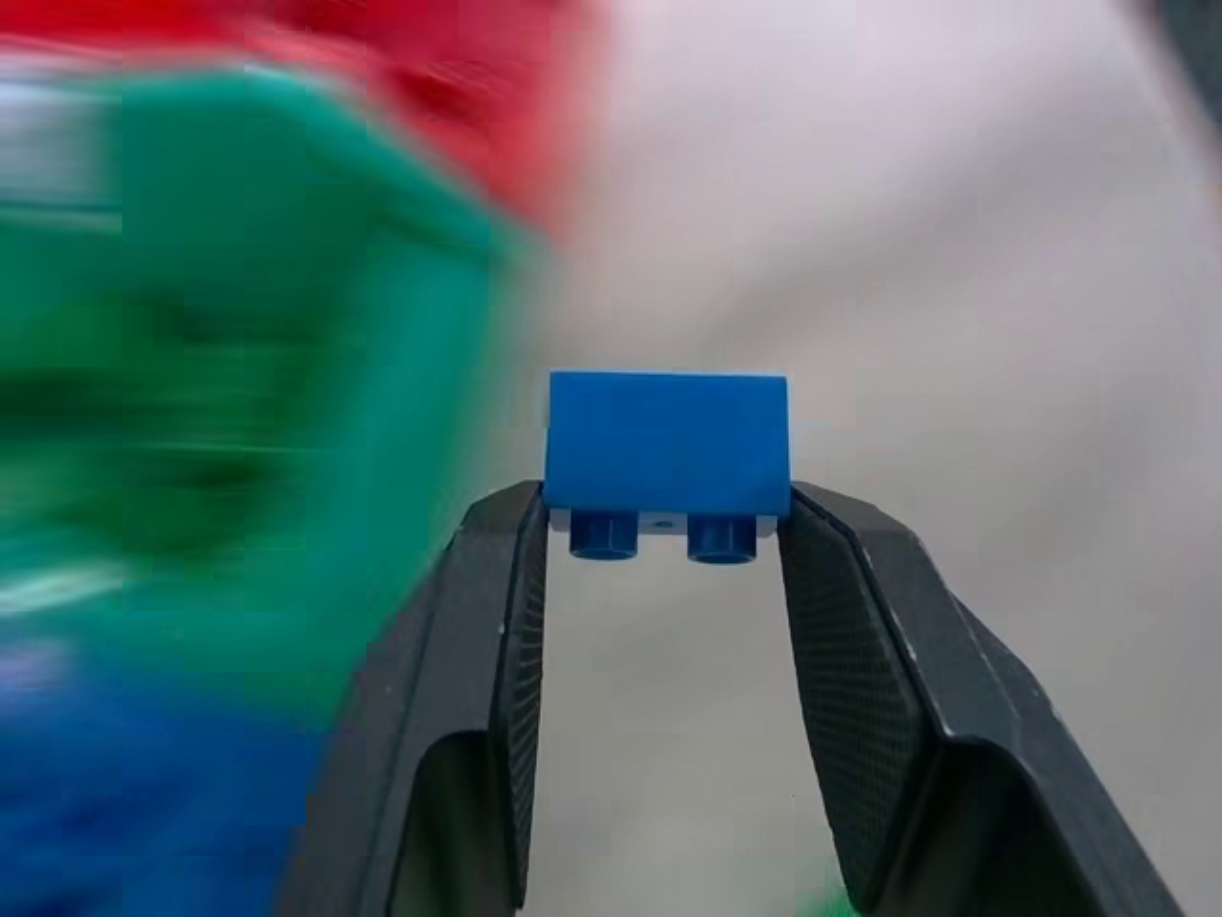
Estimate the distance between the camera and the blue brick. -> 0.094 m
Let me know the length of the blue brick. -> 0.030 m
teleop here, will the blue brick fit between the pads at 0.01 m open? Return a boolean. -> False
